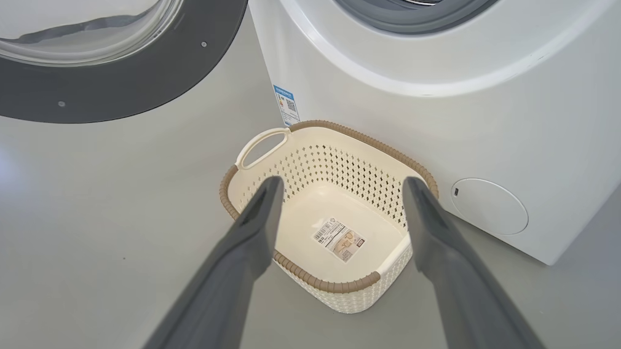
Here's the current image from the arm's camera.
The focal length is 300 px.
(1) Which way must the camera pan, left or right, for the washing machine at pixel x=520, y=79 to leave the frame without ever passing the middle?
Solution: Left.
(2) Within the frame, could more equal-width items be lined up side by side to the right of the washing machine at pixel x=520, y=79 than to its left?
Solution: No.
